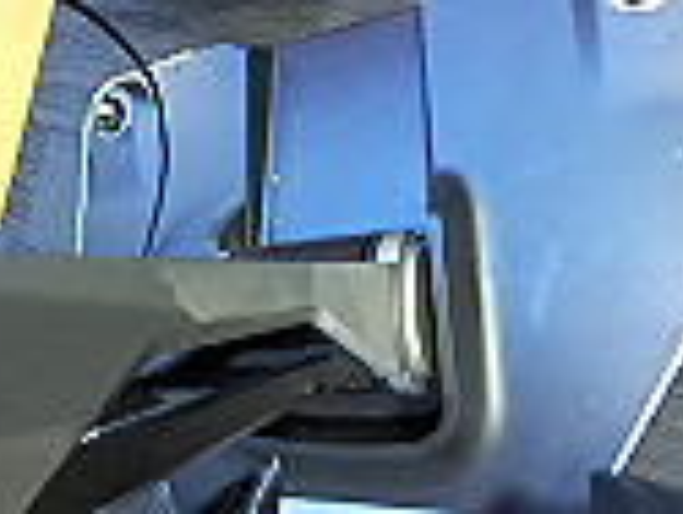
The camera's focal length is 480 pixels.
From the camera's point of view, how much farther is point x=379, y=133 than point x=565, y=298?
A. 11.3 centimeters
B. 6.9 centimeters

A

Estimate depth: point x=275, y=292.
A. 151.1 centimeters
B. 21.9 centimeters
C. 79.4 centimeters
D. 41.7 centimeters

B

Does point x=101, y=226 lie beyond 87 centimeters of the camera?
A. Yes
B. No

B

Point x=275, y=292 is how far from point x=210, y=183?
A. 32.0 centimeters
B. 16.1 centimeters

A

